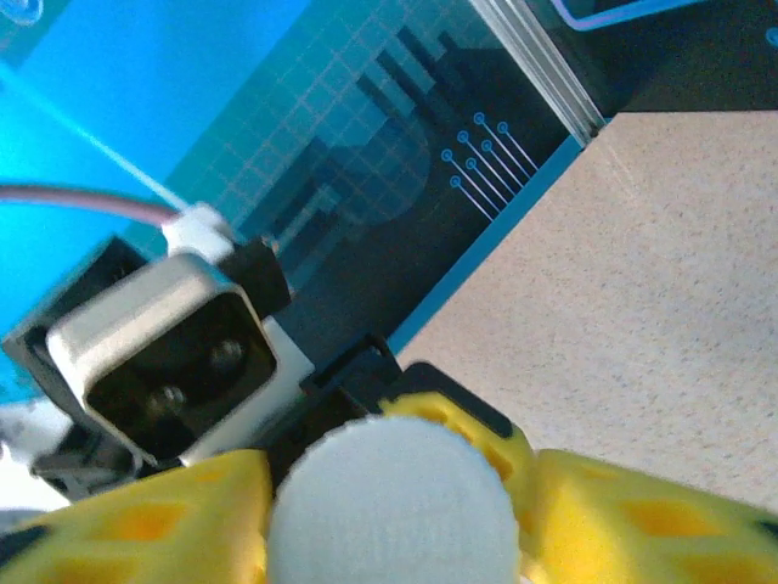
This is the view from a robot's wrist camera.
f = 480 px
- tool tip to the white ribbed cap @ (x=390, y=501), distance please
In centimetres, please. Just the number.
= 1.6
